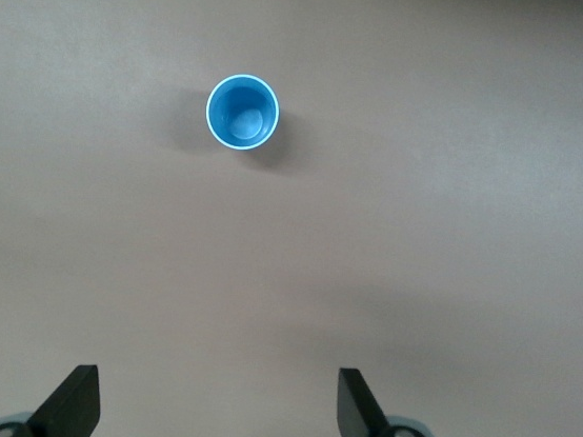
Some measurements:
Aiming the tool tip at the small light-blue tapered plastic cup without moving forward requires 0.6 centimetres to the right and 17.6 centimetres up.
